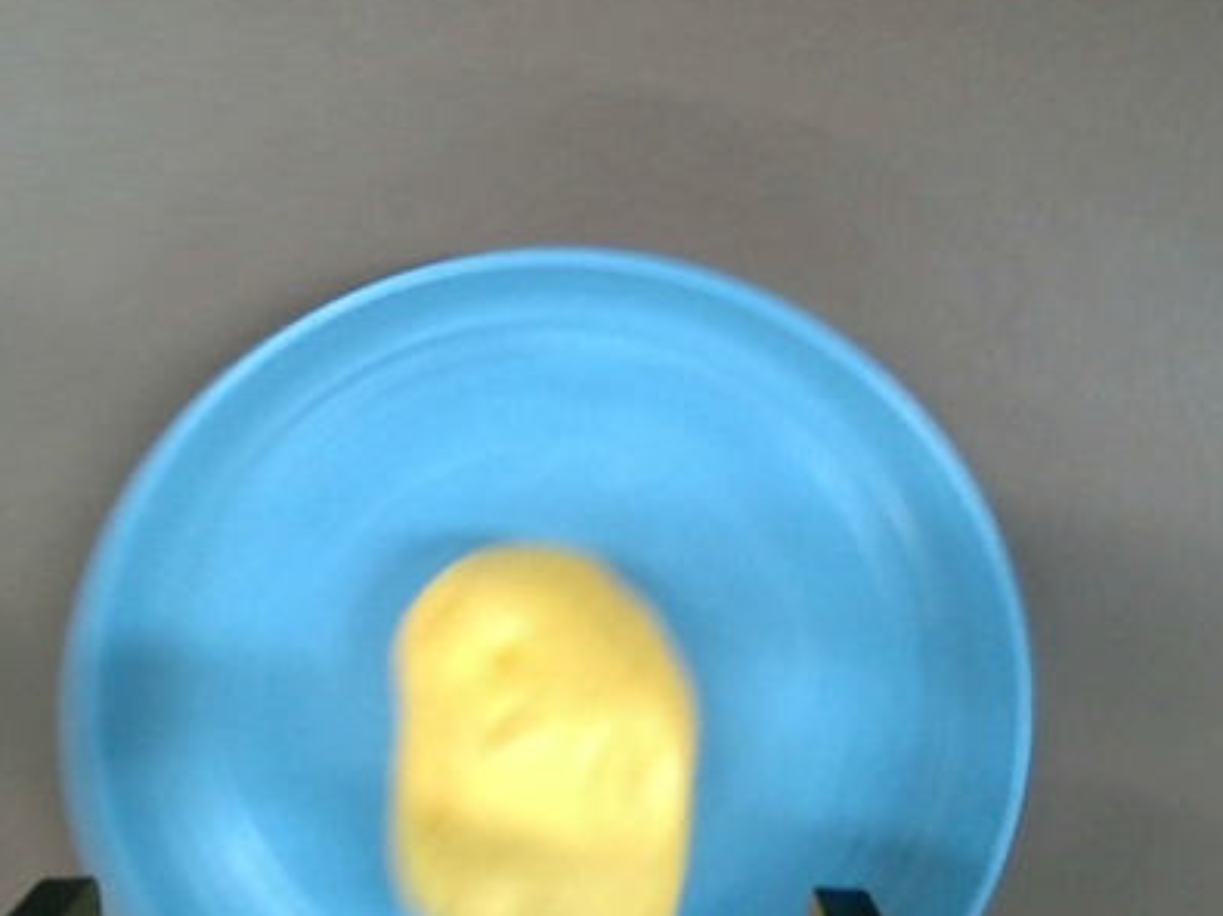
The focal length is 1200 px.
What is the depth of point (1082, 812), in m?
0.279
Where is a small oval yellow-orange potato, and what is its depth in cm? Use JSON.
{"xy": [546, 691], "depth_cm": 22.5}
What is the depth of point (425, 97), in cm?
26.2
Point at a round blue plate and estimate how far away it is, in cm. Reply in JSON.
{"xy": [648, 413], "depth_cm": 26.0}
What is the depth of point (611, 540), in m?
0.264
